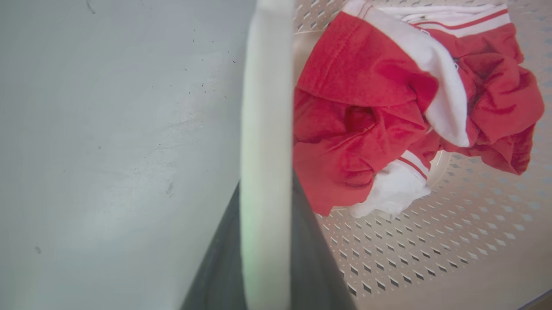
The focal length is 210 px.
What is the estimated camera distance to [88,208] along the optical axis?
0.333 metres

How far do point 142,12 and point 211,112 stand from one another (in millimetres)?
162

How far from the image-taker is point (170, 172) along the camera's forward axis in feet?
1.098

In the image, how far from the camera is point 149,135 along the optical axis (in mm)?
324

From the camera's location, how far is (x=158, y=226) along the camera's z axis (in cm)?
34.8

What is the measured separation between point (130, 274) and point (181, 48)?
39.5 centimetres

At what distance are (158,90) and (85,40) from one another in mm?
115

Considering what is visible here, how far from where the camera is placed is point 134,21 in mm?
284

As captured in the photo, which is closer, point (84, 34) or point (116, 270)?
point (84, 34)

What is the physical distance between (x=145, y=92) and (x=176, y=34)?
0.097 meters

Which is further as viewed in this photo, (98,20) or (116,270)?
(116,270)

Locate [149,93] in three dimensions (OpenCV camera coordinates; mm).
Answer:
(-186, -83, 313)

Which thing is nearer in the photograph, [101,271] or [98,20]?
[98,20]

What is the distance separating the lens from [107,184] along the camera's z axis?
328 mm

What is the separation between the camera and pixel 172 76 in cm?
31.2

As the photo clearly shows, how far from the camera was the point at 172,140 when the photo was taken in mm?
332

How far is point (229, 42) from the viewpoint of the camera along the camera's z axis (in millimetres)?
307

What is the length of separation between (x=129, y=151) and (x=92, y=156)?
6.1 centimetres

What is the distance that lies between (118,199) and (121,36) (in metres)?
0.246

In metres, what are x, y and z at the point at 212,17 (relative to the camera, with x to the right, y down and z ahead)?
(-0.088, -0.187, 0.297)

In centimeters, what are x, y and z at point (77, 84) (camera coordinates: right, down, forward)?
(-28.6, -9.3, 29.6)
